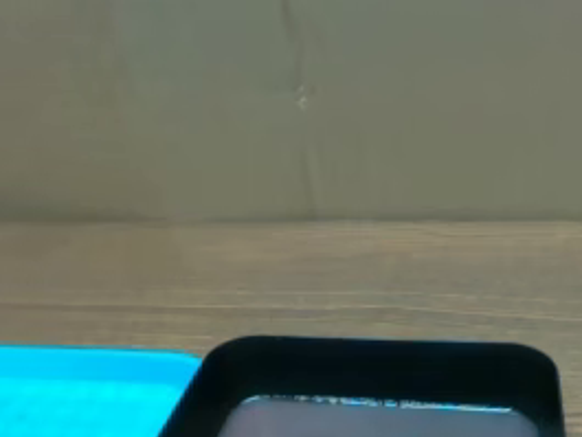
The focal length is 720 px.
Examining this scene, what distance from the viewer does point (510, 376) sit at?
366 mm

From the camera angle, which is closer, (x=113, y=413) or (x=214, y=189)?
(x=113, y=413)

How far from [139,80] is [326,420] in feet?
1.25

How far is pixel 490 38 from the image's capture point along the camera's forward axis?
0.55 metres

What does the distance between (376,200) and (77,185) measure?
0.30m

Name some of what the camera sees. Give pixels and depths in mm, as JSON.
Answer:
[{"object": "narrow black plastic tray", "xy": [376, 361], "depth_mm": 387}, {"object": "brown cardboard wall", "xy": [519, 29], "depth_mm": 539}]

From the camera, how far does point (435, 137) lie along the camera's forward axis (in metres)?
0.59

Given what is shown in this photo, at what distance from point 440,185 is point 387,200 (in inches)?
1.93

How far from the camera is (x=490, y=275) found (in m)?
0.52

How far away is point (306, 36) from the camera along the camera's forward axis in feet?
1.93

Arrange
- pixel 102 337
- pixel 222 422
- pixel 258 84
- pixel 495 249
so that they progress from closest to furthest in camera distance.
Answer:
pixel 222 422 < pixel 102 337 < pixel 495 249 < pixel 258 84

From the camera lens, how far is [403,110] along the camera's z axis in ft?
1.94

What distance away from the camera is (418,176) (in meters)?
0.61

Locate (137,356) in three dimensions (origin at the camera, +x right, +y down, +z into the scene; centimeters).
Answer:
(-9.5, 8.7, 44.9)

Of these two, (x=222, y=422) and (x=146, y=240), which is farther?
(x=146, y=240)

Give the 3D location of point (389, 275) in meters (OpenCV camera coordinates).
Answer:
(0.077, 0.044, 0.543)

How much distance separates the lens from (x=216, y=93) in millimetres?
632

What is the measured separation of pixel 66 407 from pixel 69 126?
13.22 inches
